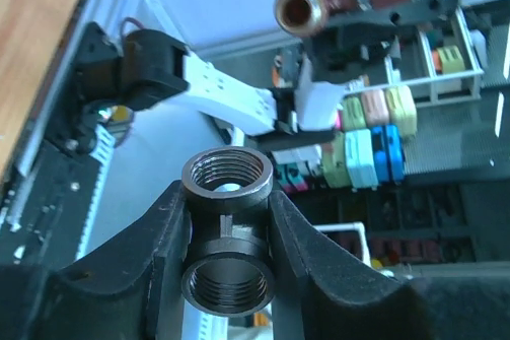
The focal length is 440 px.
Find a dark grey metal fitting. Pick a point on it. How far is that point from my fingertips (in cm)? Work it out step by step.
Where the fingertips would meet: at (228, 186), depth ≈ 14.9 cm
Dark grey metal fitting: at (227, 278), depth ≈ 12.0 cm
Ahead = object depth − fingertip depth = 12.0 − 14.9 = -2.9 cm
Right of the fingertips ≈ 0.0 cm
Down from the fingertips ≈ 2.2 cm
Straight-line distance = √(ahead² + right² + down²) = √((-2.9)² + 0.0² + 2.2²) = 3.6 cm
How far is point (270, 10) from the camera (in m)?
0.853
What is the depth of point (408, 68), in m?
4.275
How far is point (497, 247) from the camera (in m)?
3.958
